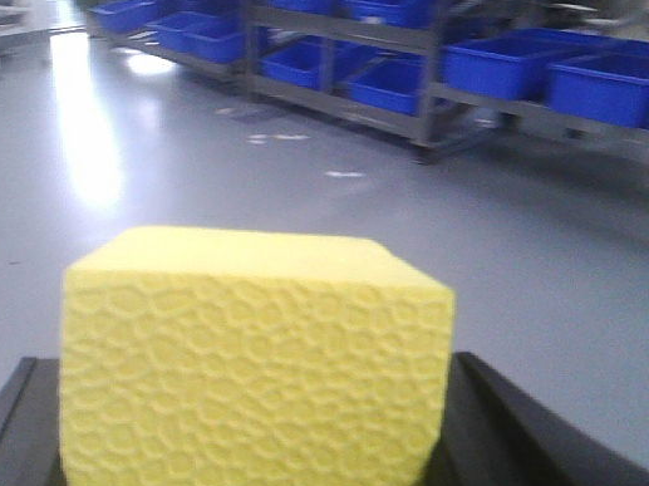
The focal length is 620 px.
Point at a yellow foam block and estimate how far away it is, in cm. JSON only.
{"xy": [254, 377], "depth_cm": 8.5}
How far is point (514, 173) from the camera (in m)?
2.784
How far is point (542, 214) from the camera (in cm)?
243.2
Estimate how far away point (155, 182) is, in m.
2.915
